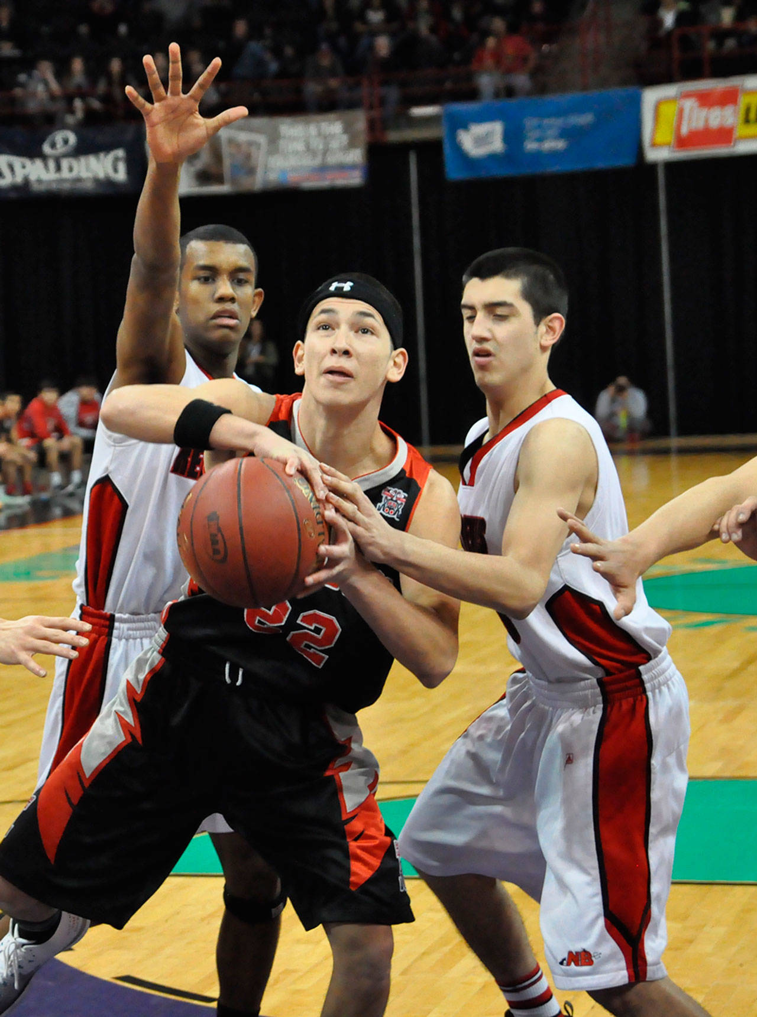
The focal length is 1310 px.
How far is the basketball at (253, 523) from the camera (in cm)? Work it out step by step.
Edge pixels: (177, 532), (330, 533)
True size ≈ 30.2 cm
Size in pixels = √((330 − 177)² + (533 − 532)²) = 153 px
Depth = focal length × true size ÷ size in pixels = 1310 × 30.2 ÷ 153 = 258.6 cm
